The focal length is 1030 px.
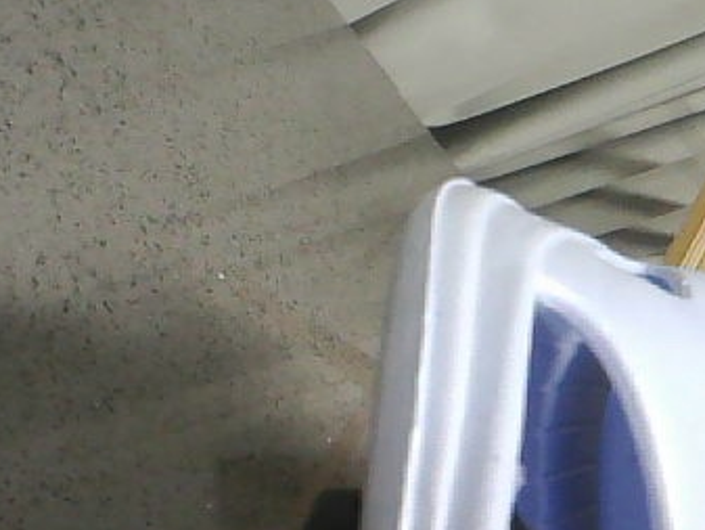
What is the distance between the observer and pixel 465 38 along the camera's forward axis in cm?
82.9

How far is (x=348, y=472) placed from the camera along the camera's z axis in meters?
0.53

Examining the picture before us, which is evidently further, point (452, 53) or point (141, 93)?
point (452, 53)

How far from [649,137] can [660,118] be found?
0.04 m

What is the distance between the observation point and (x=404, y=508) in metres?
0.09

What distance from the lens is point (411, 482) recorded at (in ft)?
0.30

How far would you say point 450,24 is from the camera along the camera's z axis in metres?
0.82

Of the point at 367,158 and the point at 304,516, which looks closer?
the point at 304,516

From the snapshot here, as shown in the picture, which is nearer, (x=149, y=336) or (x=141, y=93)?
(x=149, y=336)

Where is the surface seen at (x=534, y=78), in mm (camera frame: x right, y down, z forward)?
(169, -173, 949)

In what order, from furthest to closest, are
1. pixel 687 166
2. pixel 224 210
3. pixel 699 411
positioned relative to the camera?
pixel 687 166 → pixel 224 210 → pixel 699 411

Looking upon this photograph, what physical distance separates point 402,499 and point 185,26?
17.78 inches

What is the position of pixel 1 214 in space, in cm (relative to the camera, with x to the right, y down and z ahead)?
(-11.1, -1.6, 33.7)

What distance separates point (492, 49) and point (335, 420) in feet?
1.36

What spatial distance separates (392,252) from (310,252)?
150mm

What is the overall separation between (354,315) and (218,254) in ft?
0.51

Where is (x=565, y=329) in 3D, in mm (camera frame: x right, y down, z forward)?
(30, 9, 141)

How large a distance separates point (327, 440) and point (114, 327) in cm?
17.4

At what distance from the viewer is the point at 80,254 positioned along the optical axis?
37.0 centimetres

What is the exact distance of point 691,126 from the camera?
41.40 inches

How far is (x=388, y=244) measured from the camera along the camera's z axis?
2.351ft

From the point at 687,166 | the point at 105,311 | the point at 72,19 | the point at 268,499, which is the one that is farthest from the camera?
the point at 687,166

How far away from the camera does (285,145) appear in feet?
1.93
